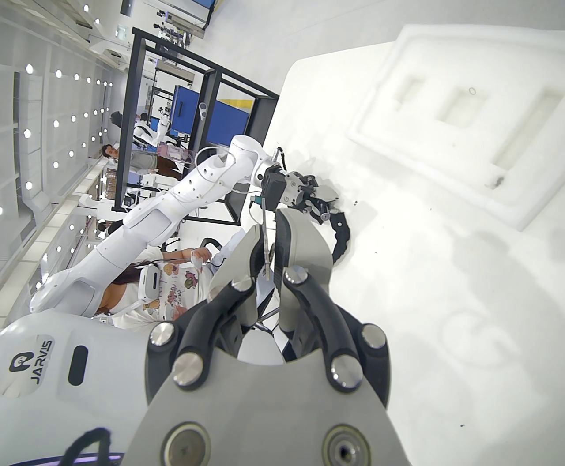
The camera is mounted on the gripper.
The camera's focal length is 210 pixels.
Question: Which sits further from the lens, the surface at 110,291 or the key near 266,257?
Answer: The surface at 110,291

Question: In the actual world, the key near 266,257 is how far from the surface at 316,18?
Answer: 211.1 centimetres

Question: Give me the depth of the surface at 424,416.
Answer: 27.7 centimetres

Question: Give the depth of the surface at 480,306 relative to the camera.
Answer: 24.8 centimetres

